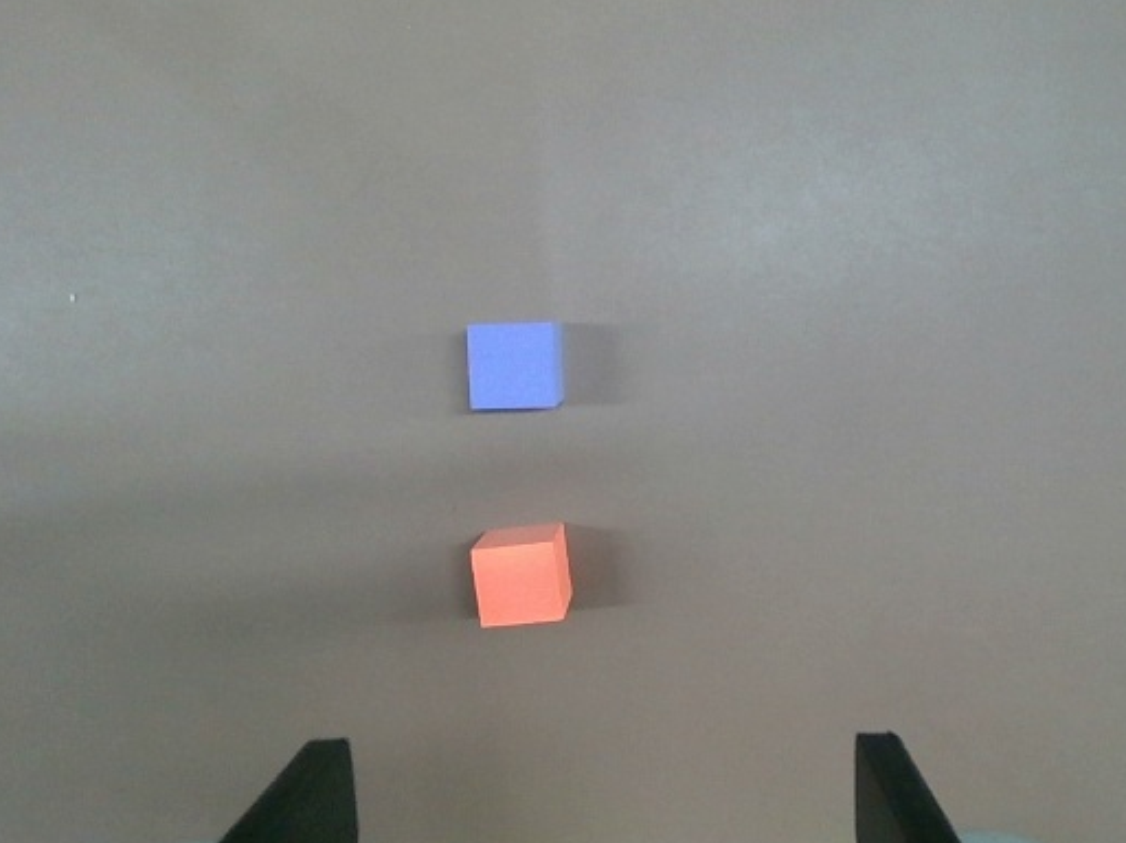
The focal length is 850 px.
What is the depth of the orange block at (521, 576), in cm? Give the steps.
True size ≈ 7.4 cm
Endpoints: (516, 527), (526, 623)
Apparent size = √((526 - 516)² + (623 - 527)²) = 97 px
Depth = focal length · true size / apparent size = 850 · 7.4 / 97 = 64.8 cm
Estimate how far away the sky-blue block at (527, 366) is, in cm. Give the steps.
True size ≈ 6.7 cm
Endpoints: (468, 366), (563, 366)
Apparent size = 563 - 468 = 95 px
Depth = focal length · true size / apparent size = 850 · 6.7 / 95 = 59.9 cm
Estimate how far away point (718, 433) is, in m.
0.67
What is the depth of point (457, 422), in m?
0.67
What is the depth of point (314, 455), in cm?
67.1
